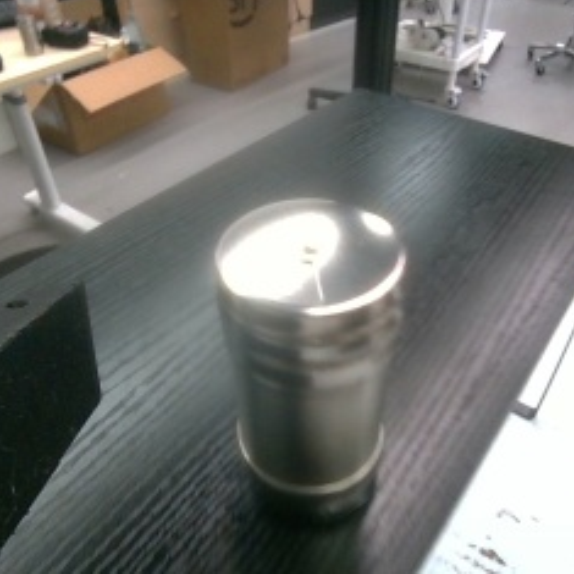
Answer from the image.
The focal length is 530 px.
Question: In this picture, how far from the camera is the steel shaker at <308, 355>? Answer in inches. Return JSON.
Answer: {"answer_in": 4.1}

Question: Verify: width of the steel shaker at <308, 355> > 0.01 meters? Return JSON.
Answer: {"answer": true}

